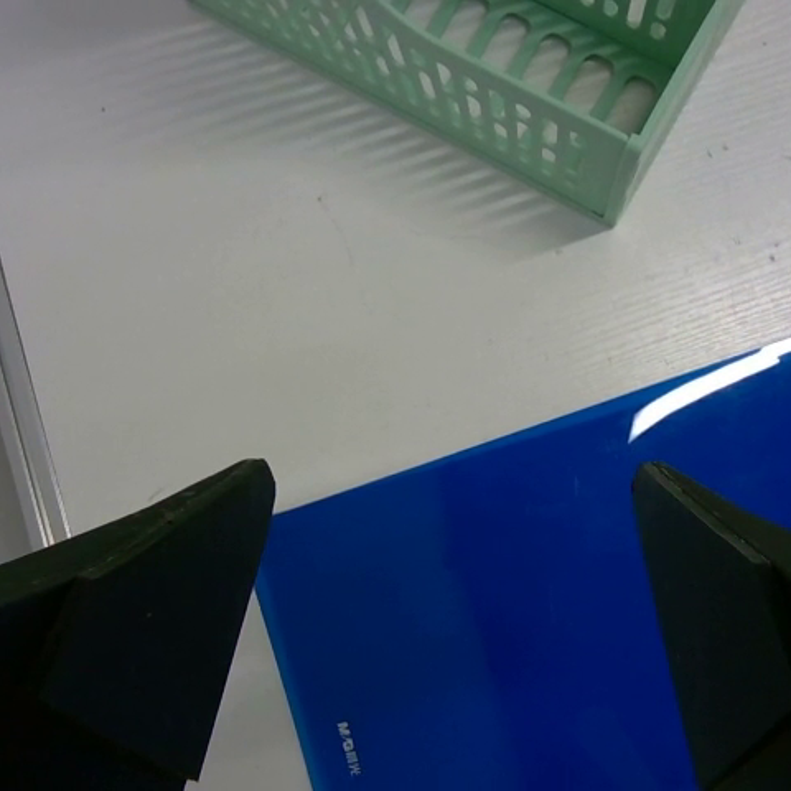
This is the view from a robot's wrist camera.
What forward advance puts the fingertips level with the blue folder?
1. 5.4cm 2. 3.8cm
2. 3.8cm
